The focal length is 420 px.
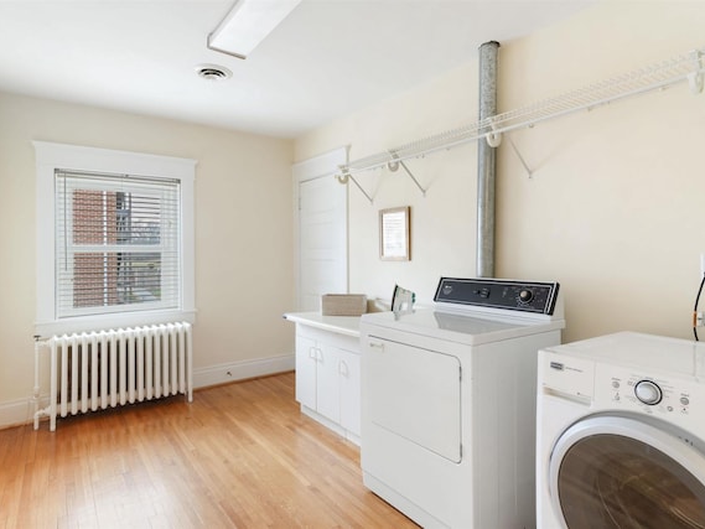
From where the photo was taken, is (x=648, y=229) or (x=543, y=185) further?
(x=543, y=185)

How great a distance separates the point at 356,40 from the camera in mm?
2309

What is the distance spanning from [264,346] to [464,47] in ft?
10.4

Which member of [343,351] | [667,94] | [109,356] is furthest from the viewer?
[109,356]

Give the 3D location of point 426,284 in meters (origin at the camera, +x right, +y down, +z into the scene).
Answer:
(0.51, 0.14, 2.87)

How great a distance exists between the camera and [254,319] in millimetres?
4186

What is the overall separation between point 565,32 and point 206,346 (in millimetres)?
3584

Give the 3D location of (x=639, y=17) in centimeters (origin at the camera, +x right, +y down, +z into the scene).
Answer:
(125, -108, 183)

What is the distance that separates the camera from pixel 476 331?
173 cm

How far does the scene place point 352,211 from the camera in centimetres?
357

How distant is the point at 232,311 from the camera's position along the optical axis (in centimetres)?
405

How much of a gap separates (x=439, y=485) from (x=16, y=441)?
2.81 meters

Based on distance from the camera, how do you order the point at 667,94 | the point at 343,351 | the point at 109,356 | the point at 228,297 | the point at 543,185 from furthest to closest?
the point at 228,297 → the point at 109,356 → the point at 343,351 → the point at 543,185 → the point at 667,94

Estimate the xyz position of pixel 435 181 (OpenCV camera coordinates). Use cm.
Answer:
(56, -56, 281)

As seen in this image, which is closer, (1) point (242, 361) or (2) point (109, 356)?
(2) point (109, 356)

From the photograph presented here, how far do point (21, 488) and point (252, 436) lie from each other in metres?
1.25

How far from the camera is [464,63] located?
102 inches

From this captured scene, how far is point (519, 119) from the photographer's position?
232 centimetres

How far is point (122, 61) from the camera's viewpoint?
253 cm

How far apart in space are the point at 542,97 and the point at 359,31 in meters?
1.02

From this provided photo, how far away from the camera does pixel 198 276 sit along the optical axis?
386cm

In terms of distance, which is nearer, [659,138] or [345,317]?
[659,138]

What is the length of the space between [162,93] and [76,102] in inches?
30.1
